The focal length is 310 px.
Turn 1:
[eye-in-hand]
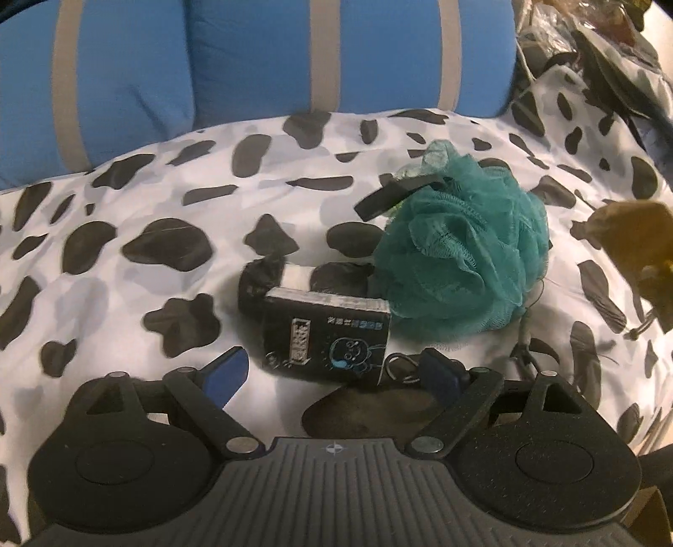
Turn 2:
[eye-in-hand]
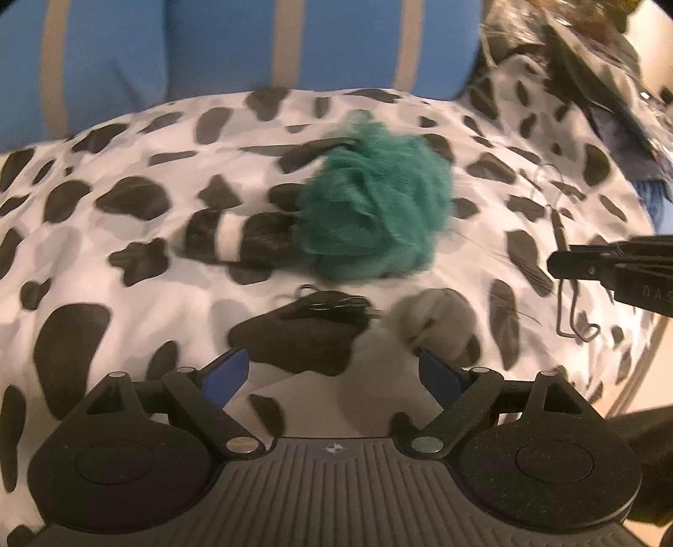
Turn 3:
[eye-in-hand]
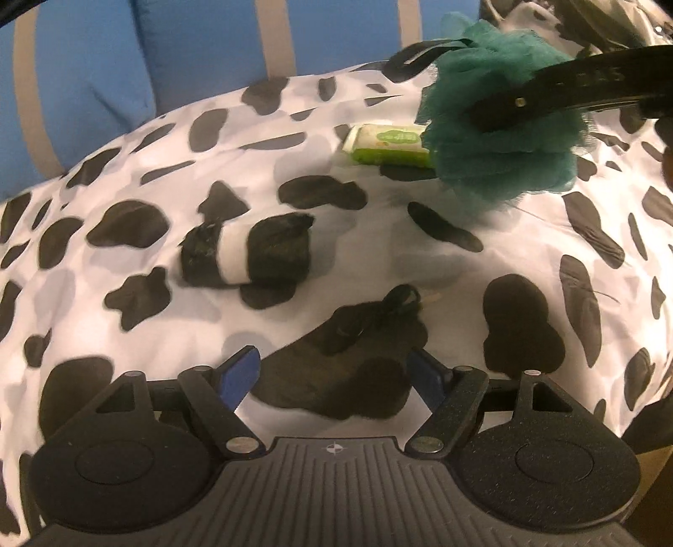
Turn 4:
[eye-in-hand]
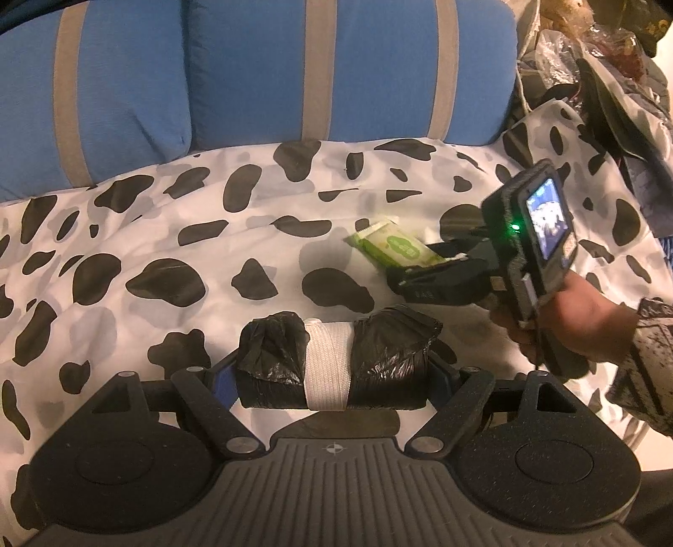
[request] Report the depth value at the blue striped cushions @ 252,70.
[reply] approx. 0.359m
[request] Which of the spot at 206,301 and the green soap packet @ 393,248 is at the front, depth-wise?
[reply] the spot at 206,301
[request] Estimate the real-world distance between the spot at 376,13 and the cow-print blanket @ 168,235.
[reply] approx. 0.426m
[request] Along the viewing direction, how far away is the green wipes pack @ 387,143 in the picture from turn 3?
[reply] approx. 0.271m
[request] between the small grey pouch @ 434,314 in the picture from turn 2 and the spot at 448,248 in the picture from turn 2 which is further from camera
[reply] the spot at 448,248 in the picture from turn 2
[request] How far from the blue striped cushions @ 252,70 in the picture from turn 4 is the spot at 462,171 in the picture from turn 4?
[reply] approx. 0.346m
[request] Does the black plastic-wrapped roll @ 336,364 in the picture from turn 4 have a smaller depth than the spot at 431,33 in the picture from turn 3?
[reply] yes
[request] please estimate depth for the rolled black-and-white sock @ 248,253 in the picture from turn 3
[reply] approx. 0.188m
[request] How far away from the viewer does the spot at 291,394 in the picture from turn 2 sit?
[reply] approx. 0.186m
